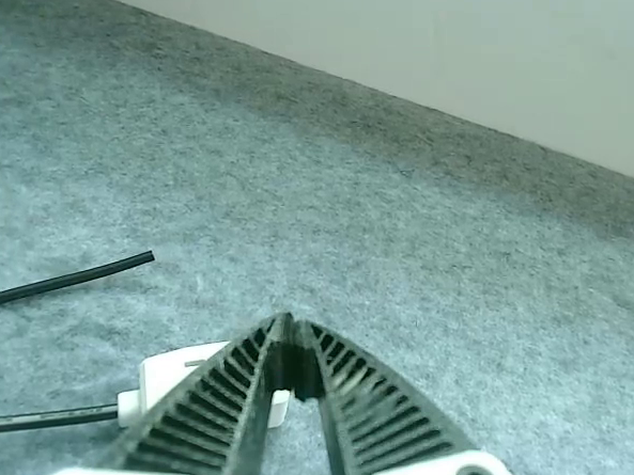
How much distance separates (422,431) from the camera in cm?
8.7

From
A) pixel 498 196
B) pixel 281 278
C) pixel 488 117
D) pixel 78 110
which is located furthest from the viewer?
pixel 488 117

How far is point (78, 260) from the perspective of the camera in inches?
9.23

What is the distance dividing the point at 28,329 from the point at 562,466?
24.8 centimetres

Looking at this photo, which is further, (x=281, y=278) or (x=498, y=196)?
(x=498, y=196)

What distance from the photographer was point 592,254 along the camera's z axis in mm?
348

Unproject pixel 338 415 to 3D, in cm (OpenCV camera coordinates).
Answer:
(0.4, 3.4, 9.3)

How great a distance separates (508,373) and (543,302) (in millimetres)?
67

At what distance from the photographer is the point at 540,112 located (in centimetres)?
42.1

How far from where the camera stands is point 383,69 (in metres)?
0.425

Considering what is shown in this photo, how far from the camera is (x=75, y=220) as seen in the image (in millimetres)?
252

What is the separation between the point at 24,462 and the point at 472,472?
163 millimetres

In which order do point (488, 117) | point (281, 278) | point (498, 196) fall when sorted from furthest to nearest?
1. point (488, 117)
2. point (498, 196)
3. point (281, 278)

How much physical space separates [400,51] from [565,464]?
1.080ft

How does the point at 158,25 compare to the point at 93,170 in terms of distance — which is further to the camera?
the point at 158,25

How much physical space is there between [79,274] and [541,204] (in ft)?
1.069

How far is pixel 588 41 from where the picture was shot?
1.223 ft

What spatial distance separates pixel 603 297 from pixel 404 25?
0.259 m

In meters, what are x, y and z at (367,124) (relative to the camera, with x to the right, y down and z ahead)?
(0.042, -0.094, 0.396)

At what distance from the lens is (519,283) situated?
12.20 inches

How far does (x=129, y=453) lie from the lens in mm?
81

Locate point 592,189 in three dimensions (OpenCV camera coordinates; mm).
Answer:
(240, -42, 410)

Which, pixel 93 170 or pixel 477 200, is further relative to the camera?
pixel 477 200
